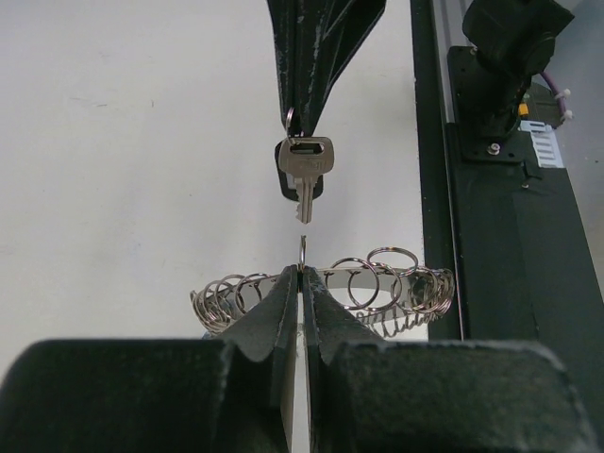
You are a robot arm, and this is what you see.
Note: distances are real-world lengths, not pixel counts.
measured distance the point at [517, 269] to the point at [429, 68] - 31.0 centimetres
the point at [295, 394] z-depth - 9.5 centimetres
the point at [517, 269] camera distance - 37.0 centimetres
measured depth of the point at [64, 181] - 43.4 centimetres
far object the point at [429, 68] vs the point at [107, 296] - the point at [429, 68]
viewer distance to the point at [226, 82] - 50.4 centimetres
the point at [24, 64] depth estimate - 53.0 centimetres
